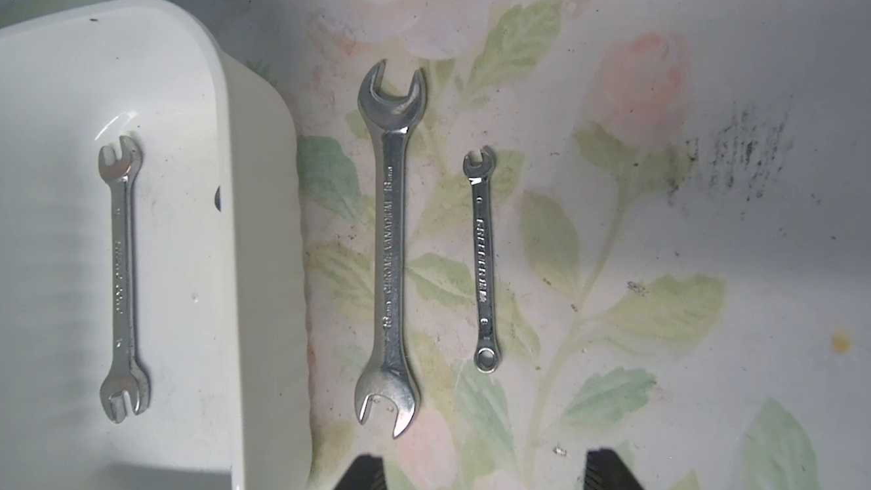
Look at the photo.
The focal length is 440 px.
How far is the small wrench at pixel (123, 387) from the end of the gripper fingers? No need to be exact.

The fingertips are 0.26 metres from the small wrench at pixel (123, 387).

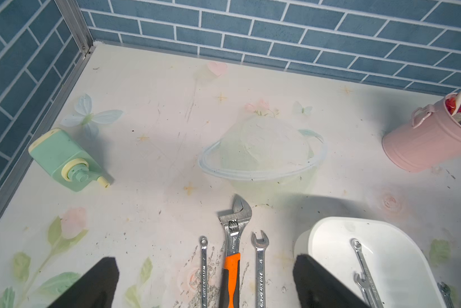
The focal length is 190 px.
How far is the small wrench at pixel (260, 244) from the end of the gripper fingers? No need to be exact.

The fingertips are 0.24 metres from the small wrench at pixel (260, 244).

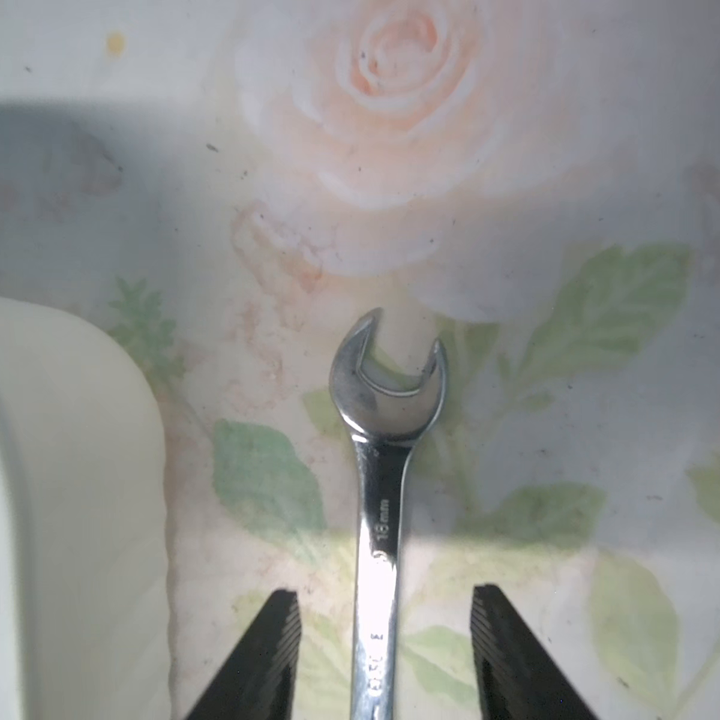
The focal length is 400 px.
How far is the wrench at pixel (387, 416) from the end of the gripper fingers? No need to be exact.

The fingertips are 0.05 metres from the wrench at pixel (387, 416).

